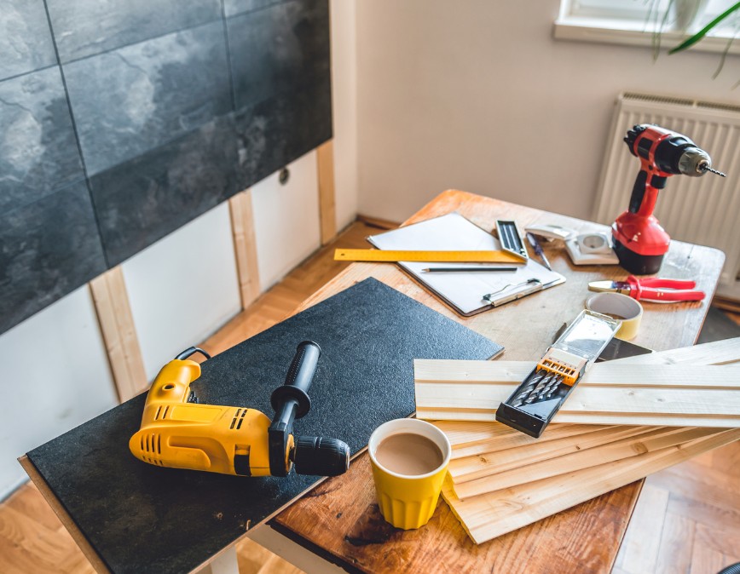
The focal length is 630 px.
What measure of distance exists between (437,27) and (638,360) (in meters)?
1.95

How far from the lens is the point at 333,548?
0.81 m

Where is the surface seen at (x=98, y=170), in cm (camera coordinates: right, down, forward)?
(-76, -32, 175)

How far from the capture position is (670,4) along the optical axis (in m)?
2.20

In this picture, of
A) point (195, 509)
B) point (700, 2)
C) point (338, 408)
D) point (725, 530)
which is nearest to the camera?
point (195, 509)

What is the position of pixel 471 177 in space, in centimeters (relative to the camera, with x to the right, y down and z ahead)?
(46, -50, 286)

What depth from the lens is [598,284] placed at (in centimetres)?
134

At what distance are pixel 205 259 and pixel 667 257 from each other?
156 cm

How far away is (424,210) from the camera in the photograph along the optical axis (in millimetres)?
1685

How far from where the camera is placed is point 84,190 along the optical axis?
173 centimetres

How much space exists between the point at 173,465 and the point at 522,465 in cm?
49

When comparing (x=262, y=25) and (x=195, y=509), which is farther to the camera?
(x=262, y=25)

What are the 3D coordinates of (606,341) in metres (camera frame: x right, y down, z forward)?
(0.40, 0.09, 1.07)

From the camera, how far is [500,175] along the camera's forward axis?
279 cm

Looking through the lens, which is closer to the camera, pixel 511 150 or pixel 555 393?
pixel 555 393

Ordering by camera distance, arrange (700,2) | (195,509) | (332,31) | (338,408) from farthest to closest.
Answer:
(332,31) → (700,2) → (338,408) → (195,509)

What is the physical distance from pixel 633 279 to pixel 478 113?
156 centimetres

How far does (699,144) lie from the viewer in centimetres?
228

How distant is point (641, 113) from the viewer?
91.4 inches

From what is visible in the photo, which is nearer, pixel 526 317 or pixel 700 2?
pixel 526 317

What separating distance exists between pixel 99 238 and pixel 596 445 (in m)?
1.47

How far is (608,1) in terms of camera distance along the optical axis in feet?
7.82

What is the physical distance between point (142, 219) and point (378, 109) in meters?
1.37
